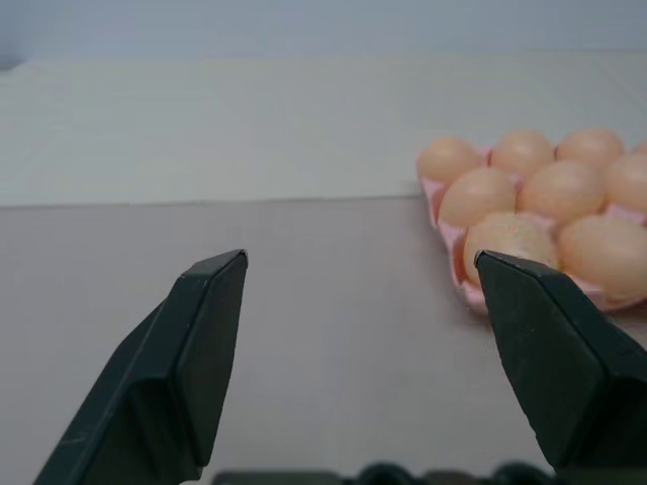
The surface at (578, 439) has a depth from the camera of 7 centimetres.
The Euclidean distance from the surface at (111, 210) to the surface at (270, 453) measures 20 centimetres.
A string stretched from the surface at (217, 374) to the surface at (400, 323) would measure 13 centimetres.
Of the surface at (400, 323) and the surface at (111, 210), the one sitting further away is the surface at (111, 210).
